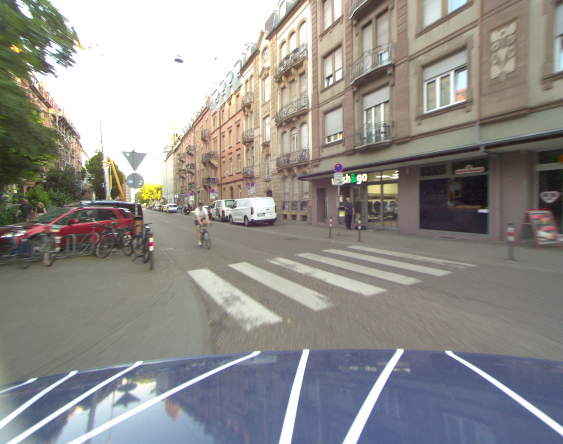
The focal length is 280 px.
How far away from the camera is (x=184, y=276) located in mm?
7142

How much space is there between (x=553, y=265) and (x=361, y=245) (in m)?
5.21

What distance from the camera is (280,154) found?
22.5m

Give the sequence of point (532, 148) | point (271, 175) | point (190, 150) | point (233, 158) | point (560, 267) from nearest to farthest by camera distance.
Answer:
point (560, 267), point (532, 148), point (271, 175), point (233, 158), point (190, 150)

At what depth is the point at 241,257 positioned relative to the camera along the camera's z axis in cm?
910

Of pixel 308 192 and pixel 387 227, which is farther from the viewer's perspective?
pixel 308 192

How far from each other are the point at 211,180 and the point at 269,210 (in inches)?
1016

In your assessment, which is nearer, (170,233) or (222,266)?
(222,266)

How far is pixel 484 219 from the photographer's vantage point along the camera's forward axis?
900 centimetres

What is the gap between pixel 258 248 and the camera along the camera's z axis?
10.7m

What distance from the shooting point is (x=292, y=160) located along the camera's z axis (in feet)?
68.3

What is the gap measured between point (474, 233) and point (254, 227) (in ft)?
43.3

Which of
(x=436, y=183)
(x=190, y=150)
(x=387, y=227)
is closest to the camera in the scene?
(x=436, y=183)

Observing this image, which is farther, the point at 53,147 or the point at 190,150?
the point at 190,150

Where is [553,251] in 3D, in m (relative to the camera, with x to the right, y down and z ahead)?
(7.71, 0.85, 7.19)

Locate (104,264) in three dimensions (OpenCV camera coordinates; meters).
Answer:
(-4.97, 1.20, 8.52)

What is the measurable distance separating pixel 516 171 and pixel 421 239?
3.85 metres

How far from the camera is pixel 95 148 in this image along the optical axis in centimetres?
6299

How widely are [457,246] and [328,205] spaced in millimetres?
8562

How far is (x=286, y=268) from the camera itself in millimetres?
7226

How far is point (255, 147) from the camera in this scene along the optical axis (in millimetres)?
26650

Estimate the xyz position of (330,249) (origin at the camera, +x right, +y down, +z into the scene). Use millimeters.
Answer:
(1773, 943, 9576)

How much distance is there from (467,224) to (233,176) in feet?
89.8
